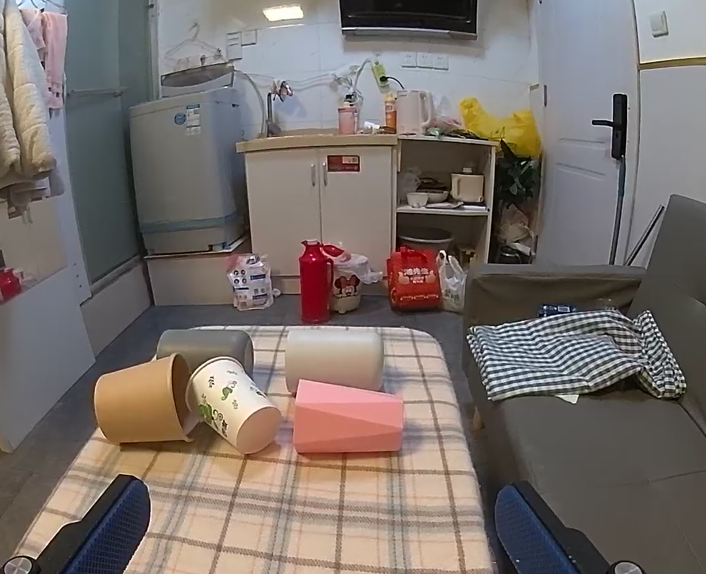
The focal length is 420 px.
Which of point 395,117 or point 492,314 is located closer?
point 492,314

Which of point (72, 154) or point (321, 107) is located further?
point (321, 107)

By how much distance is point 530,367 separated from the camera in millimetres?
850

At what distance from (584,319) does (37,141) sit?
59.77 inches

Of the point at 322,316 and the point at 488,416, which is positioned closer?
the point at 488,416

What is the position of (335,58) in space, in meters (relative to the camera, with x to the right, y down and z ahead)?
(-0.077, -1.299, 2.095)

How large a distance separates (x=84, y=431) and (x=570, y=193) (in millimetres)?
2195

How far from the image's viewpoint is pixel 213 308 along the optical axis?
2016 millimetres

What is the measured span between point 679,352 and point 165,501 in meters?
1.073

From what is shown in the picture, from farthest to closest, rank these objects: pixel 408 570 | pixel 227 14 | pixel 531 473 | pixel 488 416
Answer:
pixel 227 14 > pixel 488 416 > pixel 531 473 > pixel 408 570

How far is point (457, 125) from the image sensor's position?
1972 millimetres

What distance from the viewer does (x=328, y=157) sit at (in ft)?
6.262

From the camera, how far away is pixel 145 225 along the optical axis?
194.6 centimetres

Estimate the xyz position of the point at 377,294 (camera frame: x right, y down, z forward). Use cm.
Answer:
(12.3, 3.4, 209.1)

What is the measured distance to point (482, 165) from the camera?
2061 mm

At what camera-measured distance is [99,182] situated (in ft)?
5.320

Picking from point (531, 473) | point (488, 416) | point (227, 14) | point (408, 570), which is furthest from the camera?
point (227, 14)

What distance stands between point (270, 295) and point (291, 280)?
155 millimetres

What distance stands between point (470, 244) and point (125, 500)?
7.468 ft

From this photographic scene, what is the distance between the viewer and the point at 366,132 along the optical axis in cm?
199.0

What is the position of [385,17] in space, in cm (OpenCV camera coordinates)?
(19.4, -147.1, 191.0)

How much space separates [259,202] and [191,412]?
1711 millimetres

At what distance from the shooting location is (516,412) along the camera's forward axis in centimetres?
73.9
